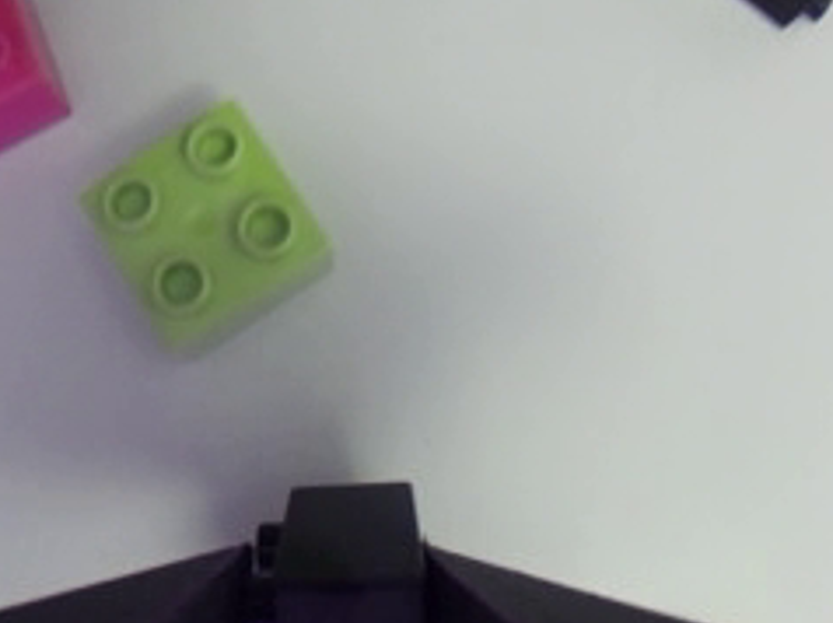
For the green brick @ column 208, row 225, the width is three centimetres.
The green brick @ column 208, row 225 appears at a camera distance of thirteen centimetres.
